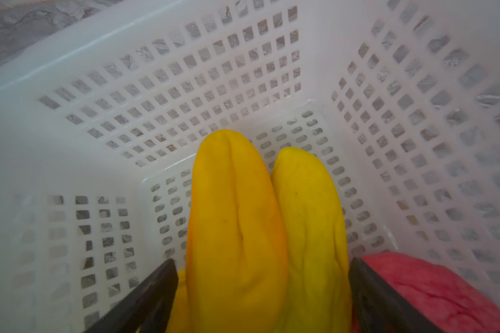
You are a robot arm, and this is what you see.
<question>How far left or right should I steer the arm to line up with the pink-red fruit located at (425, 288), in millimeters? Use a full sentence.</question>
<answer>The lateral offset of the pink-red fruit located at (425, 288) from the gripper fingertips is 75mm right.</answer>
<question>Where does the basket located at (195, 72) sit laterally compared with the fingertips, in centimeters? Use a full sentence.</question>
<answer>Measured sideways from the fingers, the position of the basket located at (195, 72) is 4.3cm left.</answer>
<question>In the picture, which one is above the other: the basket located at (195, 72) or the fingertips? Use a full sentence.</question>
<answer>In the picture, the basket located at (195, 72) is above the fingertips.</answer>
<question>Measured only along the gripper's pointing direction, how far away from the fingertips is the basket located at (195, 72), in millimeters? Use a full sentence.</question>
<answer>To be level with the basket located at (195, 72), the gripper must still advance 78mm.</answer>
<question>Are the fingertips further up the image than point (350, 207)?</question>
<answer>No.</answer>
